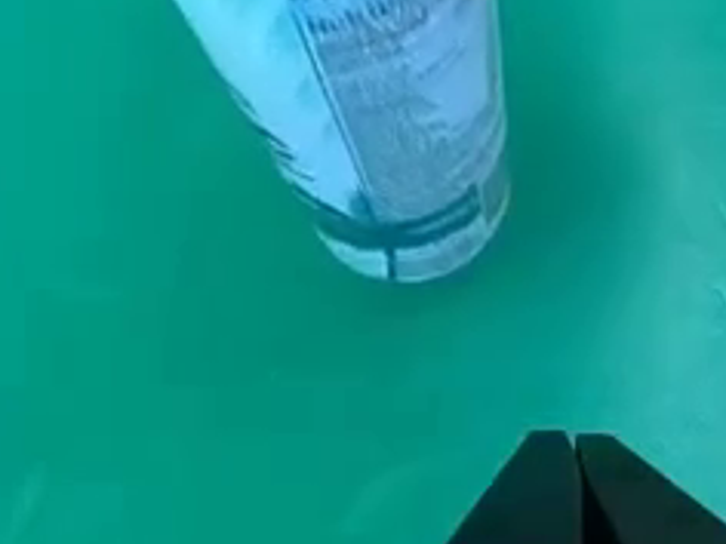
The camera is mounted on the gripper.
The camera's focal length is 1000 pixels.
the surface at (339, 118) distance to camera ... 18.8 centimeters
the surface at (118, 388) distance from lens ... 30.3 centimeters
camera range to the surface at (56, 244) ... 31.7 centimeters
